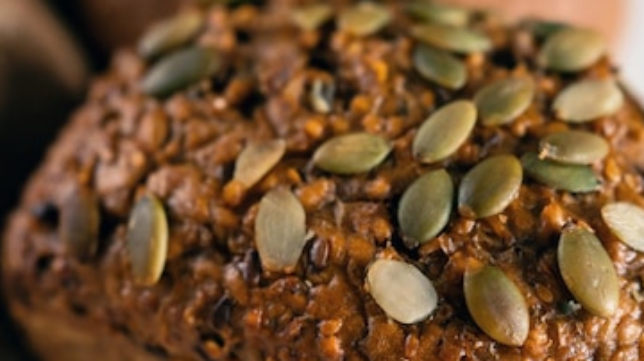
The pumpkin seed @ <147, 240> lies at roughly 26 cm from the camera.
